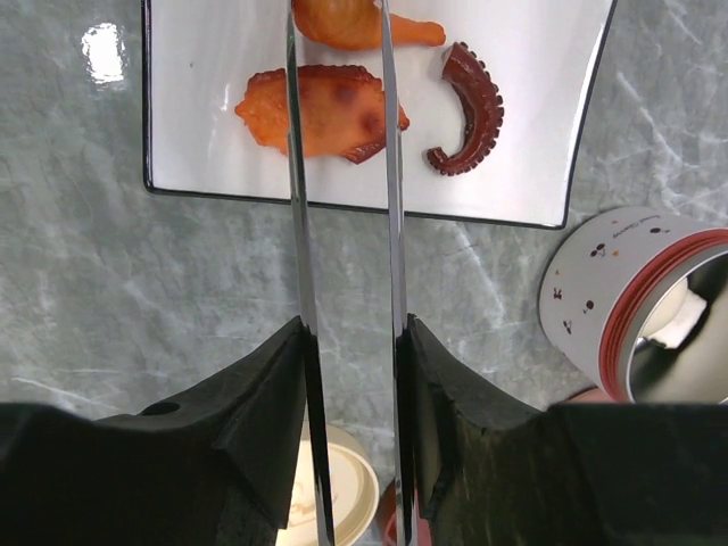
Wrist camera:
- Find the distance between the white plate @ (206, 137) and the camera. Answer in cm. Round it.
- 19 centimeters
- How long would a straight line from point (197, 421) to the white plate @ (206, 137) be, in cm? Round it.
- 16 centimeters
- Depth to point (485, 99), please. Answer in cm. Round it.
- 21 centimeters
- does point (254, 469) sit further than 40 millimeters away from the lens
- yes
